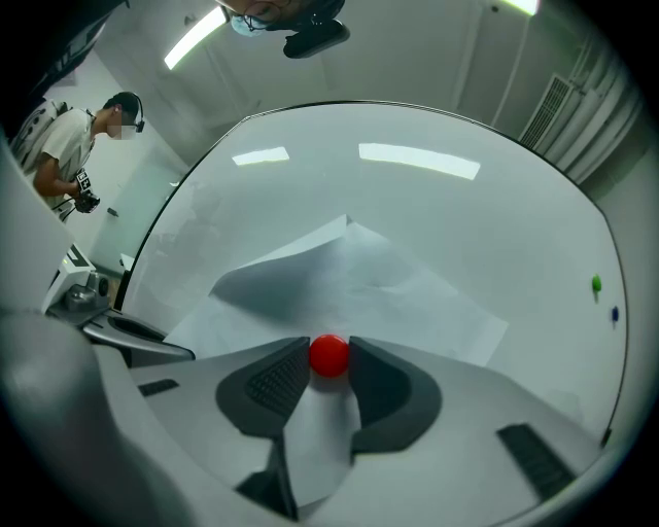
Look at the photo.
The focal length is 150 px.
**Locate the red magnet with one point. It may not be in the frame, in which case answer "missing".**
x=331, y=354

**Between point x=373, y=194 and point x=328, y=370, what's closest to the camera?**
Point x=328, y=370

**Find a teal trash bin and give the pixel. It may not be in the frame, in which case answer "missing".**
missing

